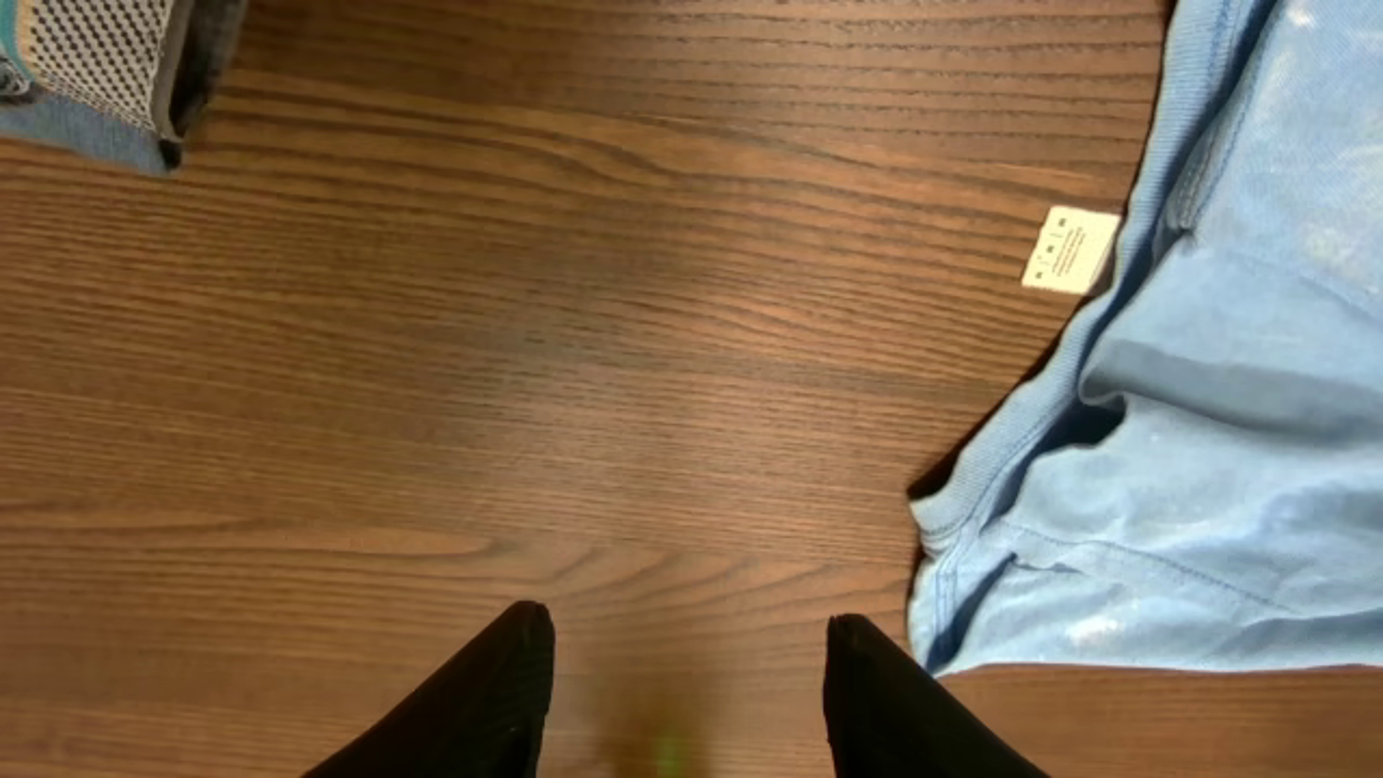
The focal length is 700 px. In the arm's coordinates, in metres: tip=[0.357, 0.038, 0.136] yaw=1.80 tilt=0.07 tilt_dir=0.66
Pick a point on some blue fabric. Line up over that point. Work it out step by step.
Blue fabric: at (1150, 521)
Where the gripper would land: (681, 270)
Offset right in the picture ≈ 0.185 m
Offset up in the picture ≈ -0.103 m
Picture right, in the arm's axes = (cos(yaw), sin(yaw)) = (cos(1.80), sin(1.80)) = (-0.227, 0.974)
Picture up, in the arm's axes = (-sin(yaw), cos(yaw)) = (-0.974, -0.227)
Move = offset right * picture right + offset up * picture up = 0.185 * (-0.227, 0.974) + (-0.103) * (-0.974, -0.227) = (0.058, 0.204) m
Target = tip + move = (0.357, 0.038) + (0.058, 0.204) = (0.415, 0.242) m
Length of the move = sqrt(0.058^2 + 0.204^2) = 0.212 m
Lined up to begin with (within 0.02 m)? 0.212 >= 0.02, so no
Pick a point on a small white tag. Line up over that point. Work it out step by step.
Small white tag: at (1068, 258)
Where the gripper would land: (681, 270)
Offset right in the picture ≈ 0.123 m
Offset up in the picture ≈ 0.005 m
Picture right, in the arm's axes = (cos(yaw), sin(yaw)) = (cos(1.80), sin(1.80)) = (-0.227, 0.974)
Picture up, in the arm's axes = (-sin(yaw), cos(yaw)) = (-0.974, -0.227)
Move = offset right * picture right + offset up * picture up = 0.123 * (-0.227, 0.974) + 0.005 * (-0.974, -0.227) = (-0.033, 0.119) m
Target = tip + move = (0.357, 0.038) + (-0.033, 0.119) = (0.324, 0.157) m
Length of the move = sqrt((-0.033)^2 + 0.119^2) = 0.123 m
Lined up to begin with (within 0.02 m)? 0.123 >= 0.02, so no
